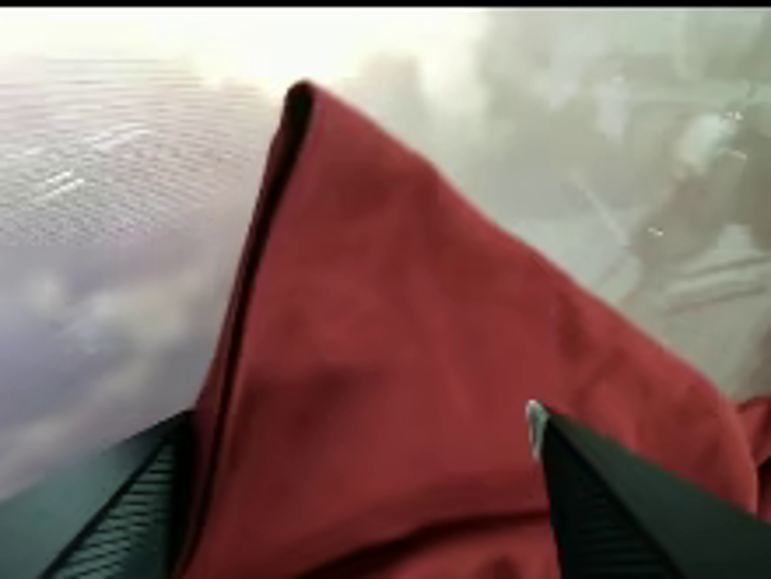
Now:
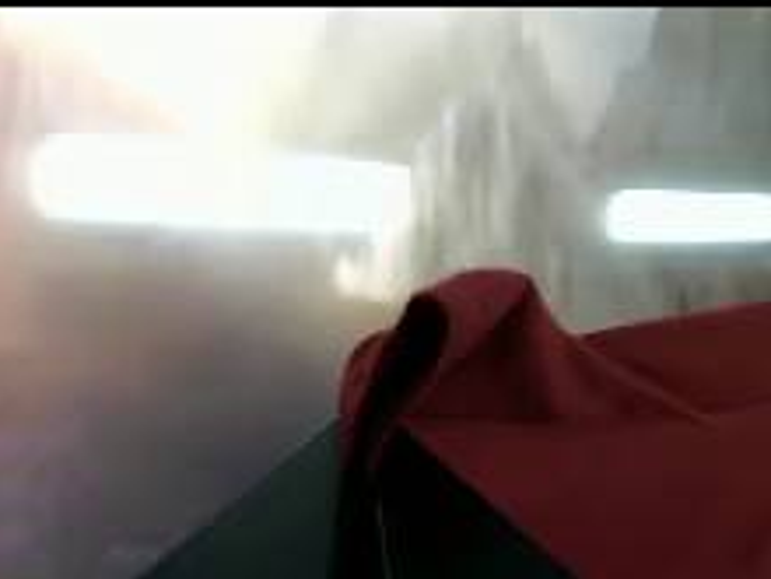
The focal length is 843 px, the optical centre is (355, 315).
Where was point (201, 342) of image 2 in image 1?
out of view
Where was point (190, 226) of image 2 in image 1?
out of view
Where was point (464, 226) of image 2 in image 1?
out of view
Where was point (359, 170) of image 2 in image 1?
out of view
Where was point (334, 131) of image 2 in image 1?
out of view
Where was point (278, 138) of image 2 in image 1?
out of view
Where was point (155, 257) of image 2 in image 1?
out of view
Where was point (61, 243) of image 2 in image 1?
out of view
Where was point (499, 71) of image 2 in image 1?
out of view
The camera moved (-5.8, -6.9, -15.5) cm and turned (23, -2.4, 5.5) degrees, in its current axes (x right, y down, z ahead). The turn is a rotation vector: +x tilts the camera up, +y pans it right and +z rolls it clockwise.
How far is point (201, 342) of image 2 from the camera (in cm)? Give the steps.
In image 1: out of view, so can't triangulate
Depth by eye ≈ 25.0 cm
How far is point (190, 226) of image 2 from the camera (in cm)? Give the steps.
In image 1: out of view, so can't triangulate
Depth by eye ≈ 24.5 cm
